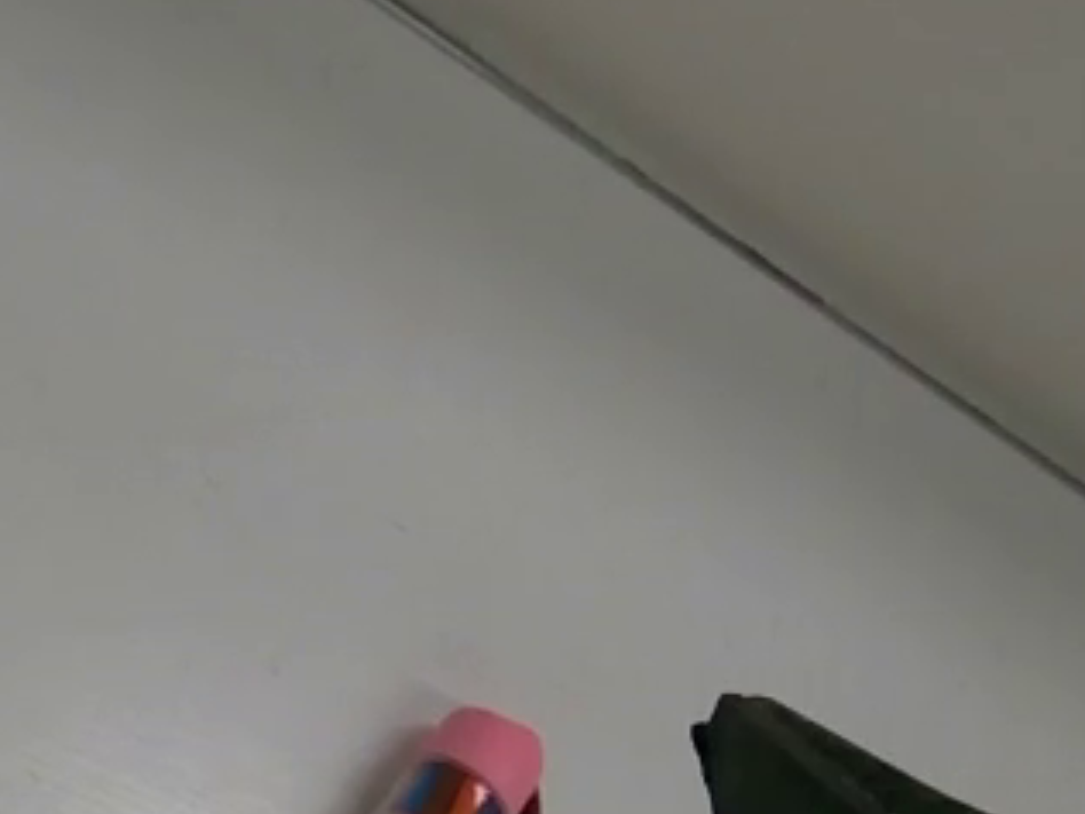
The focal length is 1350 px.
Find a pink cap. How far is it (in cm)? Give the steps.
Position in the image: (489, 743)
Opposite edges: (449, 716), (536, 783)
Span in the image = √((536 − 449)² + (783 − 716)²) = 110 px
Physical span ≈ 4.0 cm
Distance = focal length × physical span / span in the image = 1350 × 4.0 / 110 = 49.1 cm
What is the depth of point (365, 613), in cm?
52.2
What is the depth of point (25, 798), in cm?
43.2
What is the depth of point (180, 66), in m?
0.59
